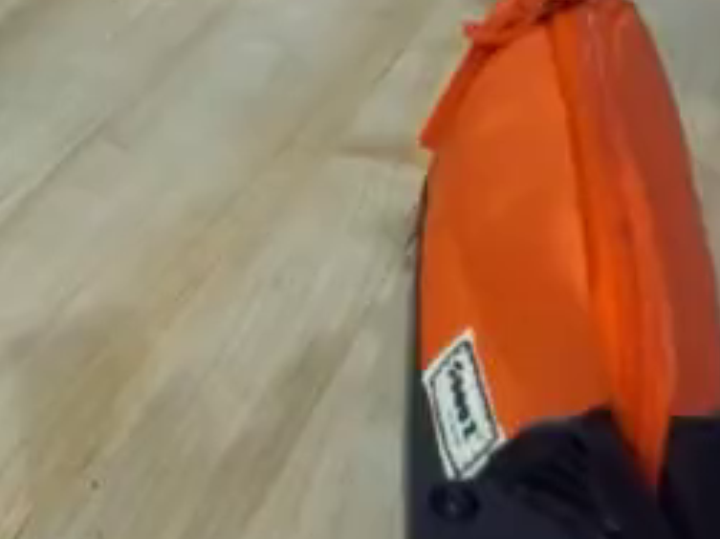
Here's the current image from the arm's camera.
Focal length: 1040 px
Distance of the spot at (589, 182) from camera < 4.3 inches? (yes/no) no
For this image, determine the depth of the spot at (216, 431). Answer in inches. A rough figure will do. around 12 inches
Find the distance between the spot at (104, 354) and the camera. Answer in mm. around 322 millimetres
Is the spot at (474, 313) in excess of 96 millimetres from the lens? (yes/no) yes
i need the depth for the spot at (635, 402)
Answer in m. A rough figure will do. around 0.19 metres
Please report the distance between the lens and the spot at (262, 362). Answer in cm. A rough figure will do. around 32 centimetres
